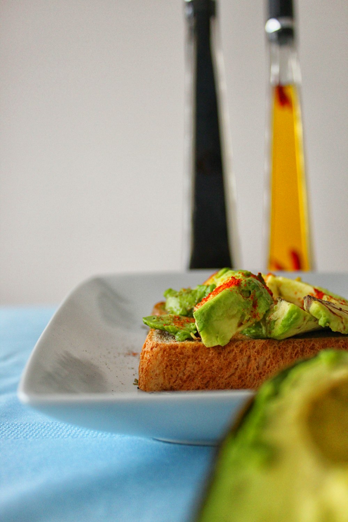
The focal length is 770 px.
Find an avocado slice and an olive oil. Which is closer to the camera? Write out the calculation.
Avocado slice: at (283, 322), depth ≈ 35.2 cm
Olive oil: at (287, 186), depth ≈ 59.6 cm
Depths: 35.2 < 59.6
Closer: avocado slice
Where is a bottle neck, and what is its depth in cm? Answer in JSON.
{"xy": [284, 63], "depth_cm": 59.9}
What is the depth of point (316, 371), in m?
0.226
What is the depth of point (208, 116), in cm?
58.3
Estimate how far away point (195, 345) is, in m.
0.367
